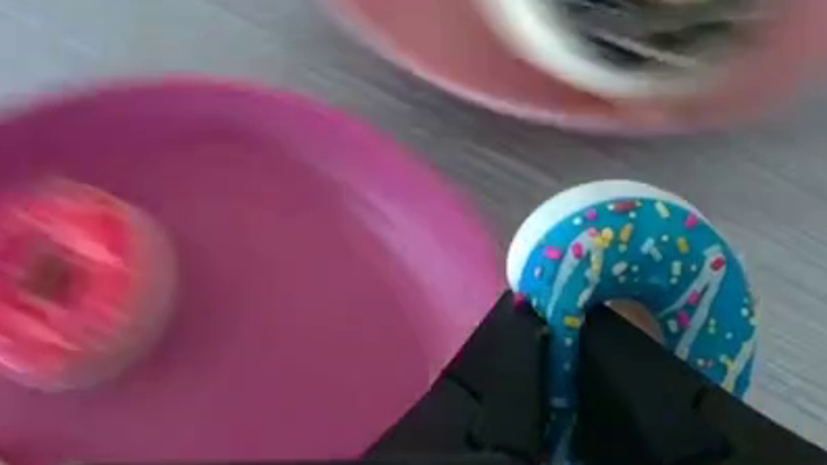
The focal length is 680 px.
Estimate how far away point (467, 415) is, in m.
0.066
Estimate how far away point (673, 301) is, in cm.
9.8
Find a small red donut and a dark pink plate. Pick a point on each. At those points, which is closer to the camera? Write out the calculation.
Small red donut: at (53, 274), depth ≈ 17.0 cm
Dark pink plate: at (340, 286), depth ≈ 19.4 cm
Depths: 17.0 < 19.4
Closer: small red donut
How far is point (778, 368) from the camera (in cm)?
20.5
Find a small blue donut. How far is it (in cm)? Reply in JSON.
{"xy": [613, 242], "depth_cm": 9.5}
